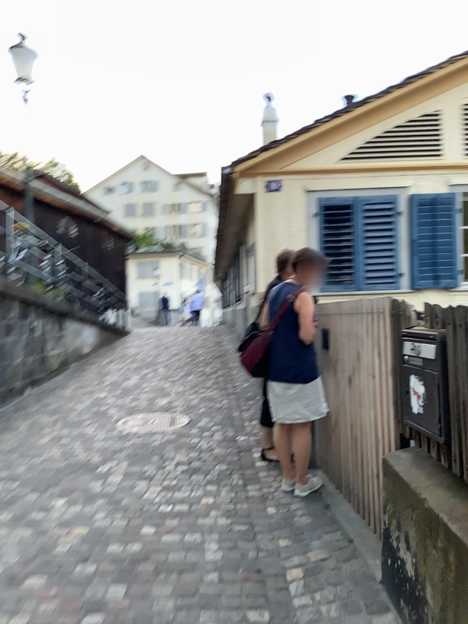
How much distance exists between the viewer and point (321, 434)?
144 inches

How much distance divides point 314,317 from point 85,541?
1856mm

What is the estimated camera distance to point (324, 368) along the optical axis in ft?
11.1

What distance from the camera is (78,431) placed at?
4.66 m

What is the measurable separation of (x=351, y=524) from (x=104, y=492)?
62.3 inches

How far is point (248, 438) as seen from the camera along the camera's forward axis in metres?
4.50

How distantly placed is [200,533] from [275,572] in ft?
1.76

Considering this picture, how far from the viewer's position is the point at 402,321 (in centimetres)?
211

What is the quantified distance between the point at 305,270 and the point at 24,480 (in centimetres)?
238

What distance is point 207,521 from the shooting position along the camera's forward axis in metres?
2.98

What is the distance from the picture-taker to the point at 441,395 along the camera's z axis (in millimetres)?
1854

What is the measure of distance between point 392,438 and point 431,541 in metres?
0.60

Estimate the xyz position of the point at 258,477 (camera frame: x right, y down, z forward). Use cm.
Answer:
(18, 120, 362)

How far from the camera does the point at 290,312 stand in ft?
11.1

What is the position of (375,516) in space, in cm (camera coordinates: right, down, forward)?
(67, 100, 245)

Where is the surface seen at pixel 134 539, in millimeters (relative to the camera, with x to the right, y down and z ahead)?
(-529, 1248, 2779)

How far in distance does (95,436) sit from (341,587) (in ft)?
9.25

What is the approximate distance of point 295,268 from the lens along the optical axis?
11.3ft
